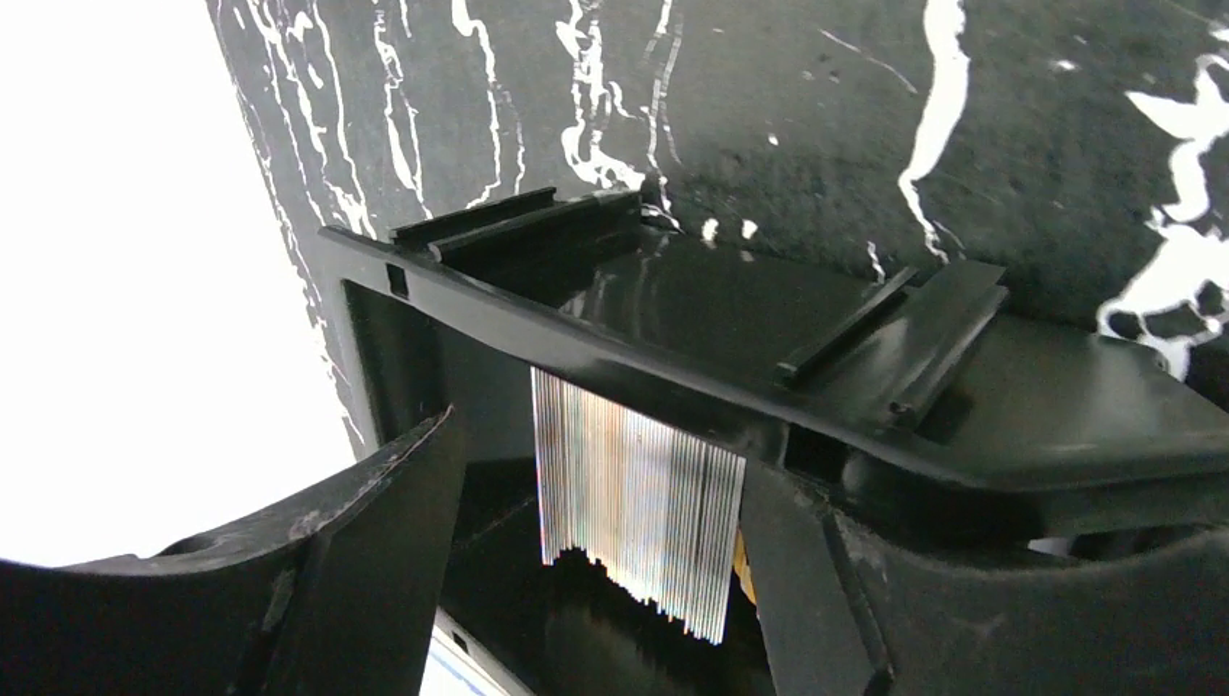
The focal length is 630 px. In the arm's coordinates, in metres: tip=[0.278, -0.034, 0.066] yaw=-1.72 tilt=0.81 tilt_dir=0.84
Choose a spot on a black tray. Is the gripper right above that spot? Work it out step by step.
Black tray: pixel (726, 408)
Going straight down, the gripper lands at: (621, 411)
Gap right in the image ≈ 0.046 m
Gap up in the image ≈ 0.034 m
Image right, in the arm's axes = (cos(yaw), sin(yaw)) = (cos(-1.72), sin(-1.72)) = (-0.149, -0.989)
Image up, in the arm's axes = (-sin(yaw), cos(yaw)) = (0.989, -0.149)
Move = gap right · image right + gap up · image up = 0.046 · (-0.149, -0.989) + 0.034 · (0.989, -0.149) = (0.027, -0.051) m
Goal = tip + move = (0.278, -0.034) + (0.027, -0.051) = (0.305, -0.085) m
Distance to move = √(0.027² + (-0.051)²) = 0.058 m
Lined up (within 0.02 m)? 0.058 ≥ 0.02, so no
